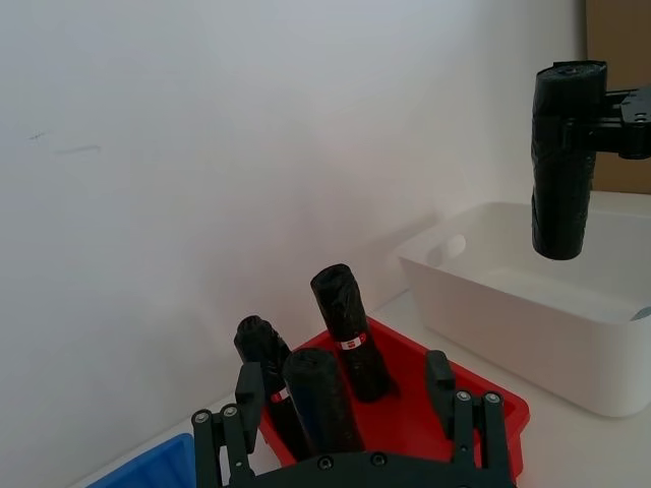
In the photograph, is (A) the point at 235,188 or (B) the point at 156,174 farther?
(A) the point at 235,188

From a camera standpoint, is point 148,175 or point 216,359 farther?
point 216,359

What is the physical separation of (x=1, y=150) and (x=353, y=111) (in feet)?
1.321

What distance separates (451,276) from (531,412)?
0.152m

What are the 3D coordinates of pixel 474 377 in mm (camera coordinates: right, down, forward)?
(131, 124, 356)

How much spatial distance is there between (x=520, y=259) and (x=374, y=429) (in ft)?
1.094

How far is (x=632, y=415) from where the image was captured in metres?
0.353

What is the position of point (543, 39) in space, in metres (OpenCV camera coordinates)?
(0.388, -0.358, 0.712)

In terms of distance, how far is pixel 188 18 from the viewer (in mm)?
441

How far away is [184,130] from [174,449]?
337mm

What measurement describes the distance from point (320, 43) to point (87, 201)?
340 mm

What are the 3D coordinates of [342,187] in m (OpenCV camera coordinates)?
(0.021, -0.072, 0.570)

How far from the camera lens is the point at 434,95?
61.8cm

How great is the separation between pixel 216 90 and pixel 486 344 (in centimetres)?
42.4

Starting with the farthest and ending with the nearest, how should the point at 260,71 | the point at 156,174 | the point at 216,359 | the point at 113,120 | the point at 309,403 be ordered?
the point at 216,359 > the point at 260,71 > the point at 156,174 > the point at 113,120 > the point at 309,403

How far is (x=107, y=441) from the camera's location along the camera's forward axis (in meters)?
0.476

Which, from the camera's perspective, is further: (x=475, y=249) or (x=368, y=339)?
(x=475, y=249)

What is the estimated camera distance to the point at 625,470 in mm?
318

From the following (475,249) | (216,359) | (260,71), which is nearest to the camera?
(260,71)

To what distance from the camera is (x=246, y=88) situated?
19.05 inches

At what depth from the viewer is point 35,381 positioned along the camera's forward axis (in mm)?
429

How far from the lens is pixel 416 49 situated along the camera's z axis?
588 mm

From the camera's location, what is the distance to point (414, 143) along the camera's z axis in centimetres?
61.7
